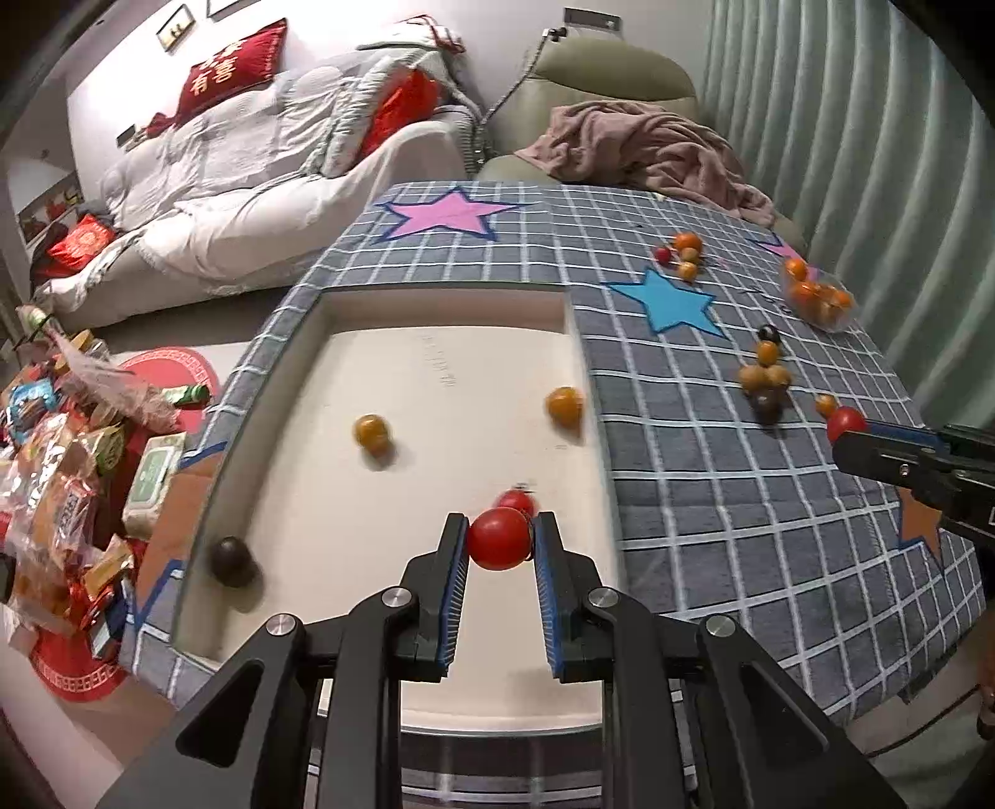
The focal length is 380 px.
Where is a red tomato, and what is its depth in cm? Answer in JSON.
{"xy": [499, 537], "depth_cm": 10.9}
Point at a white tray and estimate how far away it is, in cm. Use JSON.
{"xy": [447, 311], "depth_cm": 29.8}
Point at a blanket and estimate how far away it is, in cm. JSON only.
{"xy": [647, 137], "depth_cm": 76.4}
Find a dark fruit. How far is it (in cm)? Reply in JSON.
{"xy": [227, 559], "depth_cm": 15.1}
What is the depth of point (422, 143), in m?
0.748
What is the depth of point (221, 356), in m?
1.103
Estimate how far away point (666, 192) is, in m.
0.802
